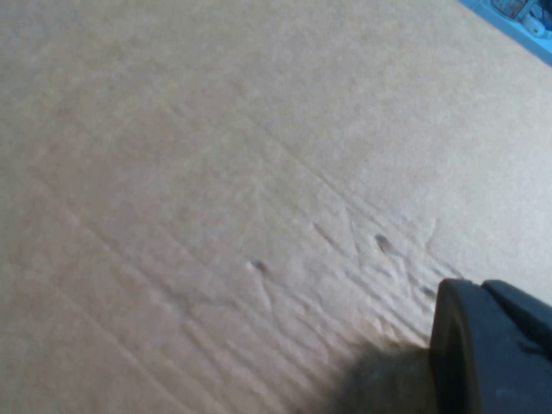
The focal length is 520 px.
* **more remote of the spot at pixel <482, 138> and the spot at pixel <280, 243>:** The spot at pixel <482, 138>.
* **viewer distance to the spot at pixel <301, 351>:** 10.9 cm.
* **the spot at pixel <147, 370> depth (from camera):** 9.6 cm.
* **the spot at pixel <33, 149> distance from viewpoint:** 11.4 cm.
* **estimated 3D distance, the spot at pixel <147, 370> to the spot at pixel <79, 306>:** 1.7 cm.
